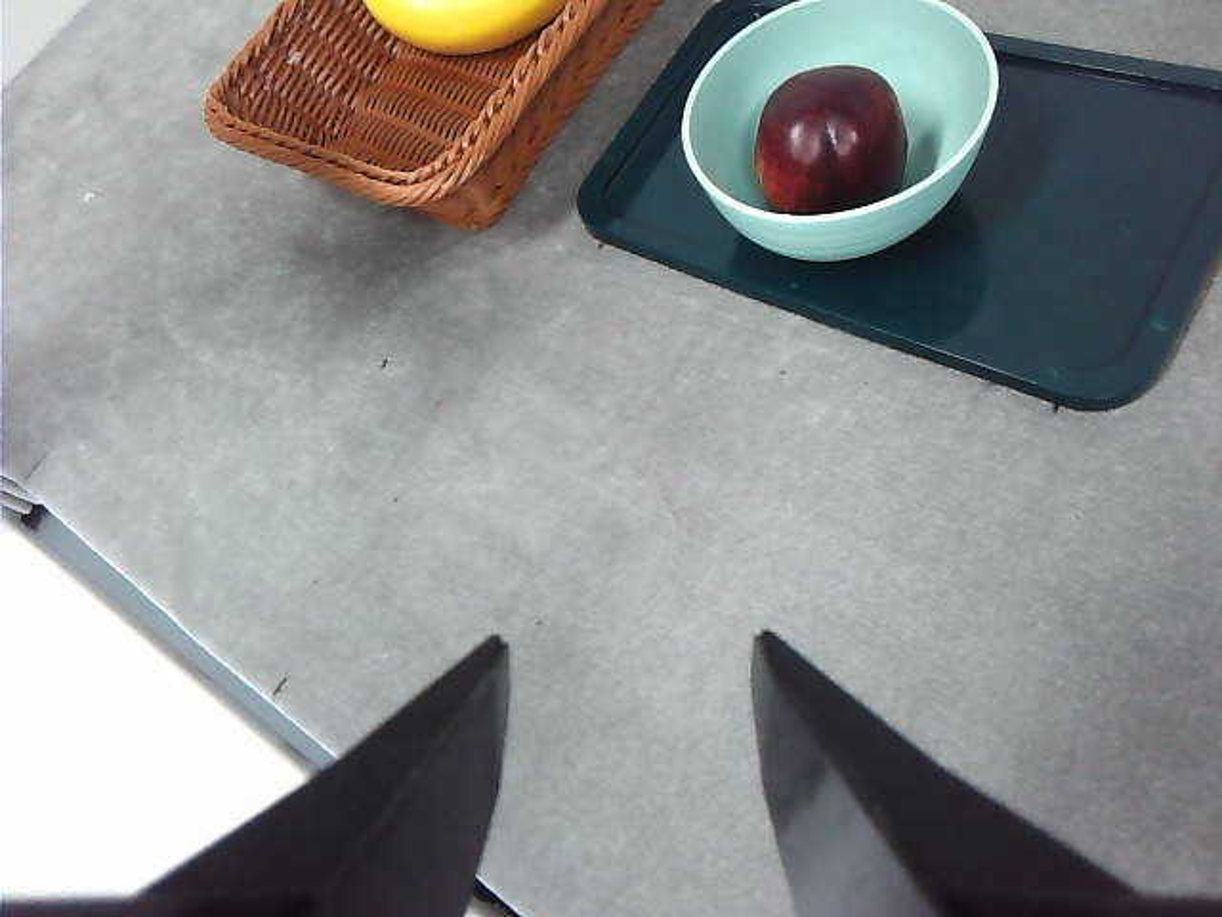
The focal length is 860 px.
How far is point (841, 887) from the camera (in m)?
0.086
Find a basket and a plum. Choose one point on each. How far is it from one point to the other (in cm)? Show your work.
Basket: at (413, 106), depth ≈ 49.3 cm
Plum: at (831, 138), depth ≈ 33.0 cm
Gap in the image plane ≈ 21.4 cm
Depth gap = 49.3 - 33.0 = 16.3 cm
Straight-line distance = √(gap in the image plane² + depth gap²) = √(21.4² + 16.3²) = 26.9 cm
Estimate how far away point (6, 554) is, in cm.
45.1
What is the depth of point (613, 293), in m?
0.406
